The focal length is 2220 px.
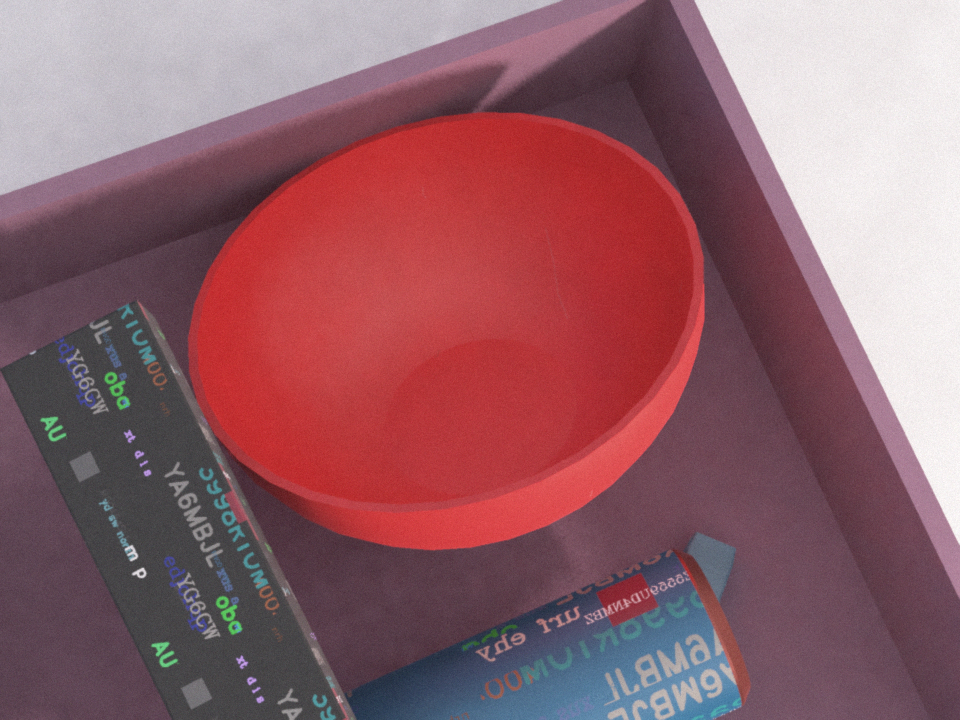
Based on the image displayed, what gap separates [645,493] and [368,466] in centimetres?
9.7

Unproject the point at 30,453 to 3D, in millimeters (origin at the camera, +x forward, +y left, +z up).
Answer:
(733, 148, -31)

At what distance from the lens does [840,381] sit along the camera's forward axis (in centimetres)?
70.5

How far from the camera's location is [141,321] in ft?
2.10

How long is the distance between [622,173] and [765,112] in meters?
0.10

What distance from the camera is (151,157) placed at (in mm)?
691

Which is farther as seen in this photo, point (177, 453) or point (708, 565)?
point (708, 565)

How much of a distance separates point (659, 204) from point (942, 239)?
5.48 inches

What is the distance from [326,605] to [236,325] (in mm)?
96

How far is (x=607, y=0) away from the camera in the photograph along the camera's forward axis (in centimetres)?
72.4

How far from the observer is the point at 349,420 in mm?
738

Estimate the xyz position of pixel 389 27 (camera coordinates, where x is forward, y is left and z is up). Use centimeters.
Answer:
(79.5, 3.2, 11.9)

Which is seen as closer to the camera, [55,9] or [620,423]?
[620,423]

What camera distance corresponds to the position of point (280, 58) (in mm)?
787

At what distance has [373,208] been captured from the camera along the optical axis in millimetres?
753

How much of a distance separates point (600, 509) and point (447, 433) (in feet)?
0.20

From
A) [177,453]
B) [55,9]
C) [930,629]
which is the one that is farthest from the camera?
[55,9]

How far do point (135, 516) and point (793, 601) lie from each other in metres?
0.24

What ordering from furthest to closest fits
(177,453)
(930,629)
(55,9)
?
(55,9)
(930,629)
(177,453)

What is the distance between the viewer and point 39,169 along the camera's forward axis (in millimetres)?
766

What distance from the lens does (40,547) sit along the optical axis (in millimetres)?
724

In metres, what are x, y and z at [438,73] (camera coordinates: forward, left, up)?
(0.716, 0.013, 0.092)
